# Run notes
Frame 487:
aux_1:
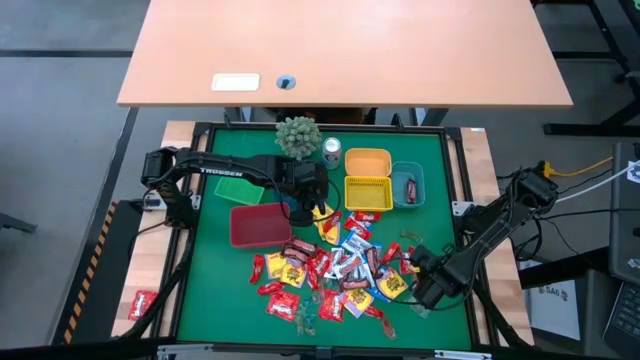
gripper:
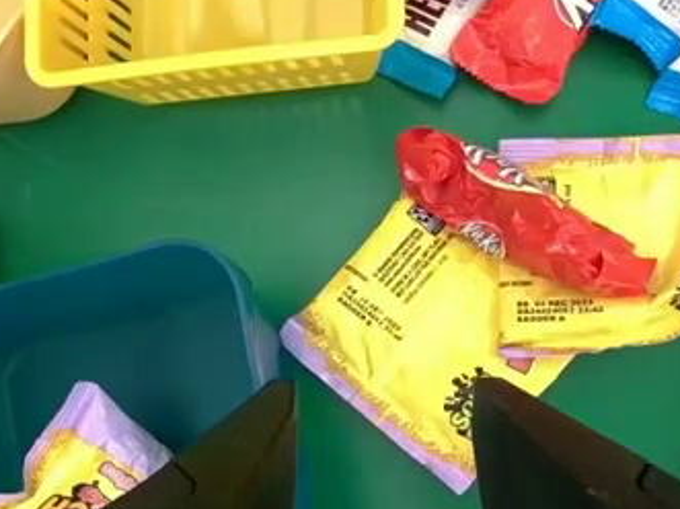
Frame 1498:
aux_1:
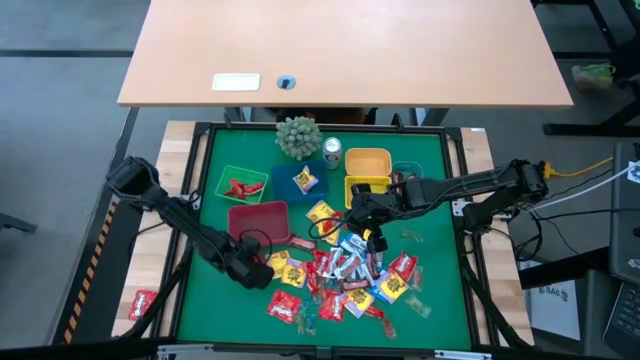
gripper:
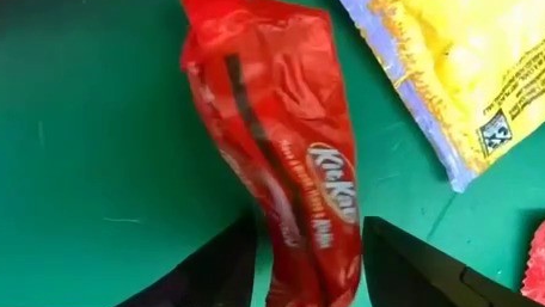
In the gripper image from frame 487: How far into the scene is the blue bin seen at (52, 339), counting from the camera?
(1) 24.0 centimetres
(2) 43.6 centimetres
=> (1) 24.0 centimetres
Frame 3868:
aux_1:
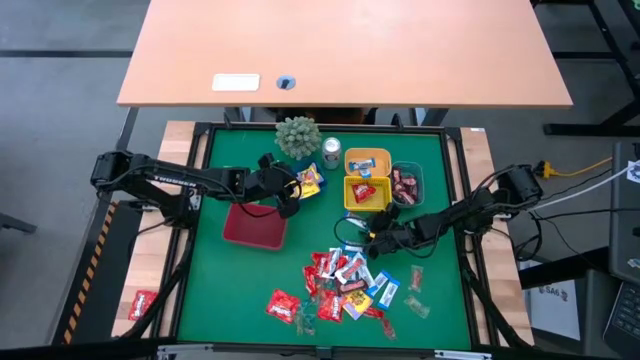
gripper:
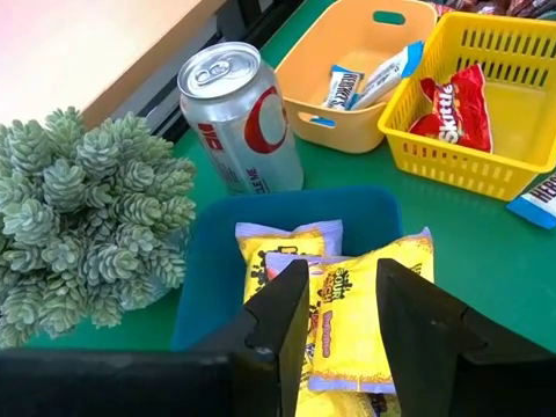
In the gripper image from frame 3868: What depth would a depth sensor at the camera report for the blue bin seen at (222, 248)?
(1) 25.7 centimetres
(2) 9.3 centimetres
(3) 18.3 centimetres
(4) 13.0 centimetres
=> (1) 25.7 centimetres
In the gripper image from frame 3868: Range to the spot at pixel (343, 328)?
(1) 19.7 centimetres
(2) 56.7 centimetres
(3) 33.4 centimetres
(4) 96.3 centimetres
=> (1) 19.7 centimetres
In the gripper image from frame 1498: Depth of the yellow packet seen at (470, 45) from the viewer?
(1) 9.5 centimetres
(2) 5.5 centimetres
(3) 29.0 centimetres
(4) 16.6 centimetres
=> (1) 9.5 centimetres
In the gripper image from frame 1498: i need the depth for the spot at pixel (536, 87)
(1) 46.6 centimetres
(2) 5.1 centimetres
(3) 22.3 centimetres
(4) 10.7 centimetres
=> (4) 10.7 centimetres
